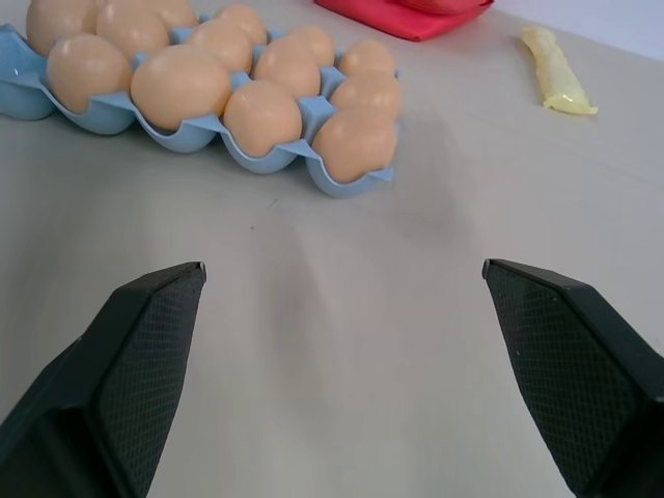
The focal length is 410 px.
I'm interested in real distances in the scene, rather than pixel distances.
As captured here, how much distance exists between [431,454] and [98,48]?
8.26 inches

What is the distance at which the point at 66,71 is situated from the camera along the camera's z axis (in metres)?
0.17

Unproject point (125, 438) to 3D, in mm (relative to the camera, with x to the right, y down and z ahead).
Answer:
(-30, 29, 62)

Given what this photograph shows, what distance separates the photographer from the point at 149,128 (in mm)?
179

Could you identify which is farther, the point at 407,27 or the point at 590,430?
the point at 407,27

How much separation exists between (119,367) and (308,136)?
0.503ft

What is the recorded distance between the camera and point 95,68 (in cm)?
17.7

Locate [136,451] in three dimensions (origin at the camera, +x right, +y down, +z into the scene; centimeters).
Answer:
(-3.0, 3.3, 6.5)

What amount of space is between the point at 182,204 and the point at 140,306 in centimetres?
12.6

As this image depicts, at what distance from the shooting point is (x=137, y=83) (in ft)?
0.57

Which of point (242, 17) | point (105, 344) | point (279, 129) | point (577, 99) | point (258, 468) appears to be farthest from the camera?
point (577, 99)

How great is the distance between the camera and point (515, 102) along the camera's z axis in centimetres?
34.4

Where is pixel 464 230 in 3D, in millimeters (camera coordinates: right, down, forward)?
(72, -9, 215)

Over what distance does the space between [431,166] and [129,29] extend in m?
0.18

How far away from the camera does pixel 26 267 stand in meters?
0.15

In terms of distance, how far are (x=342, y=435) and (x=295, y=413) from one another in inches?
0.68

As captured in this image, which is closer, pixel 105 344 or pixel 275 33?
pixel 105 344

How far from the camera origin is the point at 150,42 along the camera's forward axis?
0.682 ft

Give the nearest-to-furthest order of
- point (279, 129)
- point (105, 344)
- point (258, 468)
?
point (105, 344)
point (258, 468)
point (279, 129)

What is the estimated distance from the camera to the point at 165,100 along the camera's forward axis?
173 millimetres

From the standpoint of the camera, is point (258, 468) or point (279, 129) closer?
point (258, 468)

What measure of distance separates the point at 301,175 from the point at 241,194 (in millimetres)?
36

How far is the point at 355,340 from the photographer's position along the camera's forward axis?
6.22 inches
